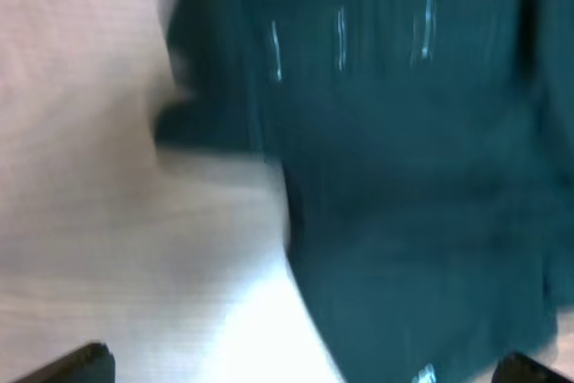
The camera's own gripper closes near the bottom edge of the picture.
gripper pushed 16 inches where it points... still short of the black fabric near (475, 125)?

no

Horizontal alignment with the black fabric near (475, 125) requires moving which way, left or right?

right

